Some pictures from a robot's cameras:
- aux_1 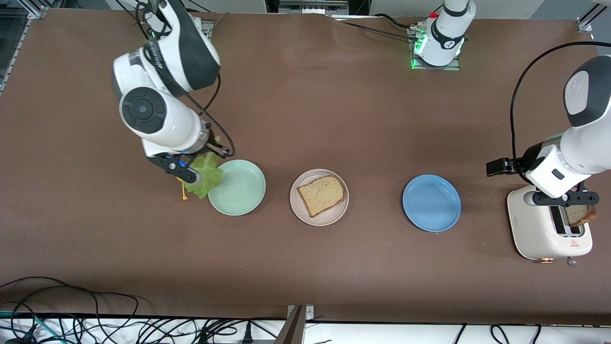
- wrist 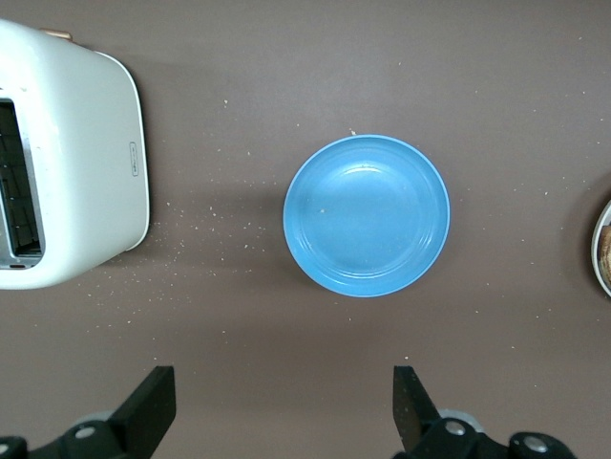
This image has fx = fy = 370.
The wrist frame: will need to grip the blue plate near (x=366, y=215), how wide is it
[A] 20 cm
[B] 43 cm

A

